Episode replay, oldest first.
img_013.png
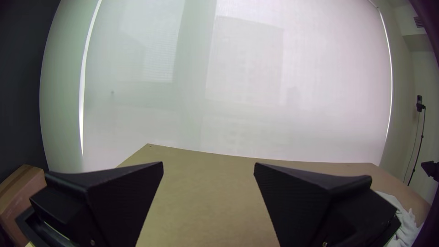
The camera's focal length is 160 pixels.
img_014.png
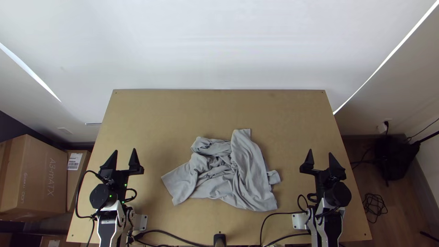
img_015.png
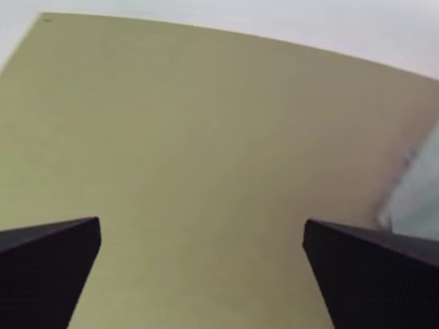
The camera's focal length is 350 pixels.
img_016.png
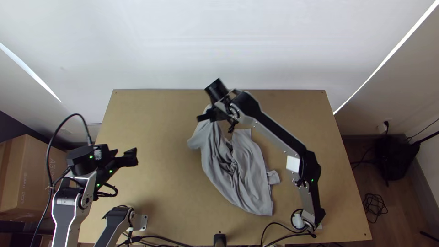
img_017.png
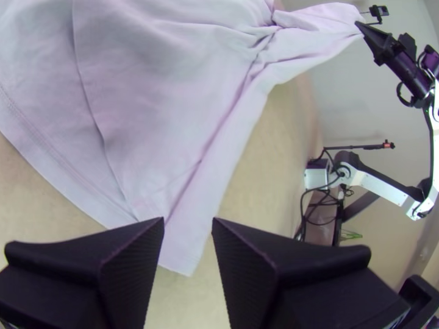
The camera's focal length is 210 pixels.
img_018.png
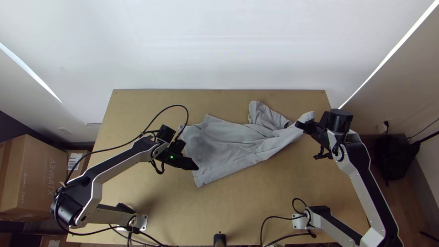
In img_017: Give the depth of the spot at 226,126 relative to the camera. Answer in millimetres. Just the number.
228
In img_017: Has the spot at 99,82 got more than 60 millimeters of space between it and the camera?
yes
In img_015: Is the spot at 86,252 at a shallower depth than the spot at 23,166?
yes
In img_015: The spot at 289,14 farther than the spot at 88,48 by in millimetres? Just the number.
77
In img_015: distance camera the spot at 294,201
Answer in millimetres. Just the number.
378
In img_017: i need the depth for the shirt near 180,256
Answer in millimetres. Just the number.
177
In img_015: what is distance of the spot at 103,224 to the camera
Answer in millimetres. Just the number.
322
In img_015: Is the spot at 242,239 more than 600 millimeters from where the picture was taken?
no
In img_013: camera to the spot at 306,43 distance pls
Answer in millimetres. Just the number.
506
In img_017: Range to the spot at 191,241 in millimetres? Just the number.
186
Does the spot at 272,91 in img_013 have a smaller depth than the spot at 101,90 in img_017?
no
